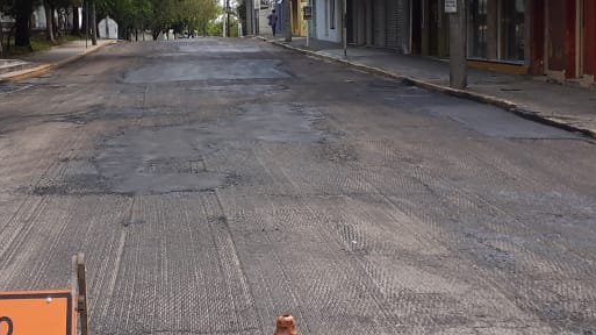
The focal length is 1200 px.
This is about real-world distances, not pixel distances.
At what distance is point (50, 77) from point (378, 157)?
22.0 meters

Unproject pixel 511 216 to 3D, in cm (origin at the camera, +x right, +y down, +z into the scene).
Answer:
(186, 43, 1060)

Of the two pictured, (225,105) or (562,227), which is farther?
(225,105)

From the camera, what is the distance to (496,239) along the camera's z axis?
9649 mm

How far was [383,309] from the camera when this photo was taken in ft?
24.5

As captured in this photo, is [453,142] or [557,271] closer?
[557,271]

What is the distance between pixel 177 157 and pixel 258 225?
438cm

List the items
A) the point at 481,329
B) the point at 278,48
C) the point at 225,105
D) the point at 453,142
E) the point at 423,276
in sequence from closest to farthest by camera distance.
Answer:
the point at 481,329 < the point at 423,276 < the point at 453,142 < the point at 225,105 < the point at 278,48

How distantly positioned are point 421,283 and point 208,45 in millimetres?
49469

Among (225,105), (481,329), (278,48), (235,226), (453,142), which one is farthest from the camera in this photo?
(278,48)

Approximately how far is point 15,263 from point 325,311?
2517 mm

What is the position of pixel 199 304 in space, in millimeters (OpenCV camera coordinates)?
(-623, 859, 7517)

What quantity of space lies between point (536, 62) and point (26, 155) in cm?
1696

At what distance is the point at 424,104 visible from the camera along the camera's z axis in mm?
22152

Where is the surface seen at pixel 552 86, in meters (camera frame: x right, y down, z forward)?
(5.29, -1.69, 25.37)

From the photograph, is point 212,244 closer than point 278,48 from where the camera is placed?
Yes

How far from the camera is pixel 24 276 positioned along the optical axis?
8.19 m

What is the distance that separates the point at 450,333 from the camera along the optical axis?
6.95m

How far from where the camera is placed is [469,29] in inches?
1373

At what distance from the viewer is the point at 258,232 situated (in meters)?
9.81

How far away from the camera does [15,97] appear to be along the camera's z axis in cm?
2614

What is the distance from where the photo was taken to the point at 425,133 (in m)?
16.9

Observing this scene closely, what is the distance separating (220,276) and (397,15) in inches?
1503
